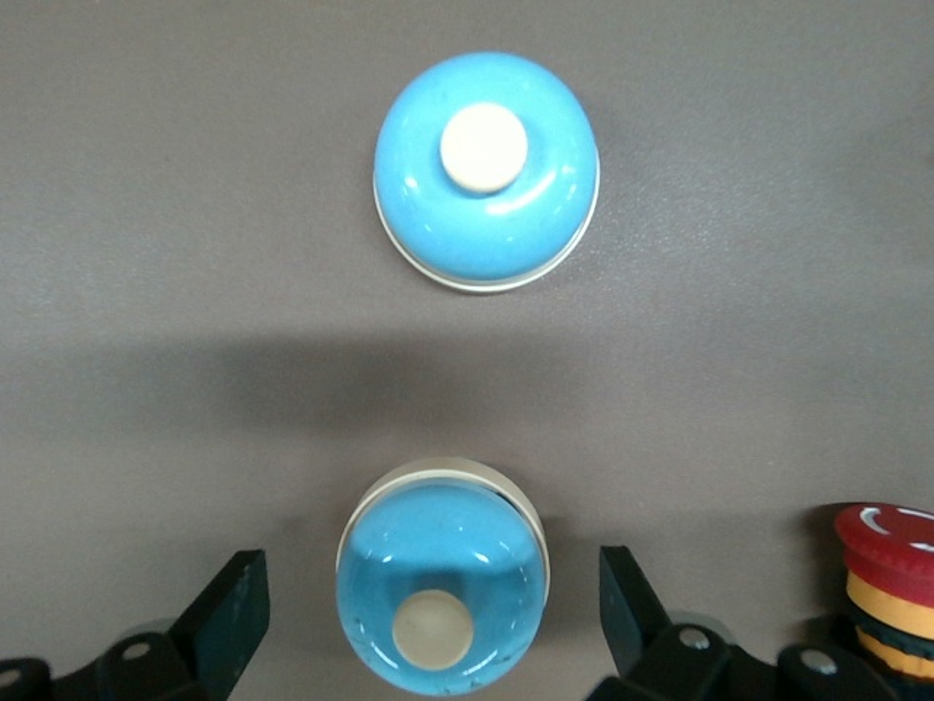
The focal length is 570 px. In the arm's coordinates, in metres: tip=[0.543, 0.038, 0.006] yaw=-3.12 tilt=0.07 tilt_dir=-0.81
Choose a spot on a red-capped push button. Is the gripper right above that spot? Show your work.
Red-capped push button: at (886, 539)
Spot straight below the gripper: (433, 558)
Gap right in the image ~ 0.120 m
Gap up in the image ~ 0.010 m
Image right, in the arm's axes = (cos(yaw), sin(yaw)) = (cos(-3.12), sin(-3.12)) = (-1.000, -0.022)
Image up, in the arm's axes = (-sin(yaw), cos(yaw)) = (0.022, -1.000)
Move = gap right * image right + gap up * image up = 0.120 * (-1.000, -0.022) + 0.010 * (0.022, -1.000) = (-0.120, -0.013) m
Target = tip + move = (0.543, 0.038) + (-0.120, -0.013) = (0.423, 0.025) m
Distance to move = sqrt((-0.120)**2 + (-0.013)**2) = 0.121 m
Lined up (within 0.02 m)? 0.121 >= 0.02, so no
